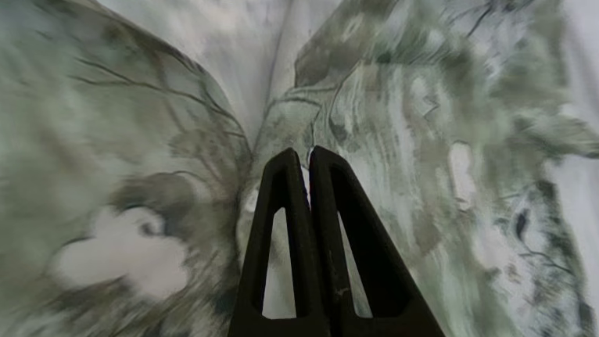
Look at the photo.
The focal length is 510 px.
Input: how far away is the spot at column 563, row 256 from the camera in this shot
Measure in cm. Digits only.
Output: 35.1
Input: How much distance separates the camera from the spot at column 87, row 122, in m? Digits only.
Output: 0.190
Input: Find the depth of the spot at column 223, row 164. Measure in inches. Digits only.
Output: 8.7
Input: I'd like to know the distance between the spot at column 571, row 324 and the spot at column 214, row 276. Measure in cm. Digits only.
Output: 25.5
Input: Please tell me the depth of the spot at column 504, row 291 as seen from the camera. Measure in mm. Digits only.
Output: 304
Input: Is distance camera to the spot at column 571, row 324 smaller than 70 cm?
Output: yes
